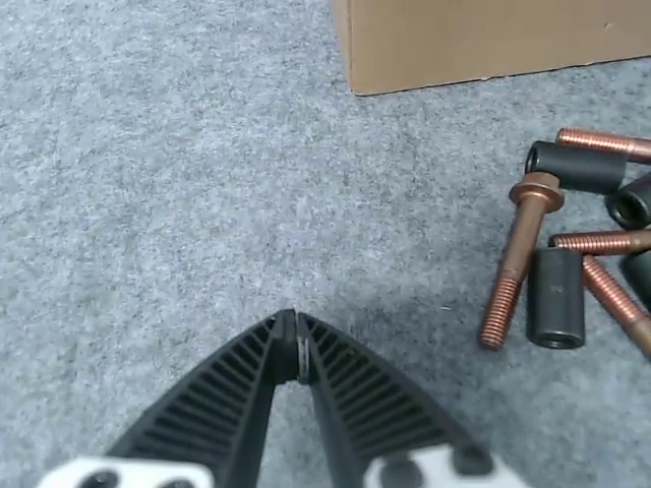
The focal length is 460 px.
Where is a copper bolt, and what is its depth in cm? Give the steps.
Location: (536, 195)
Edges: (479, 333), (546, 174)
Size in pixels = sqrt((546 - 479)^2 + (333 - 174)^2) = 173 px
Physical size ≈ 7.0 cm
Depth = focal length * physical size / size in pixels = 460 * 7.0 / 173 = 18.6 cm
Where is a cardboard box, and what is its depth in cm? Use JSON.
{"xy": [401, 45], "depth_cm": 20.5}
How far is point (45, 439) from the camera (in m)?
0.166
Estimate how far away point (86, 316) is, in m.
0.187
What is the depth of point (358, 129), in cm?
22.2
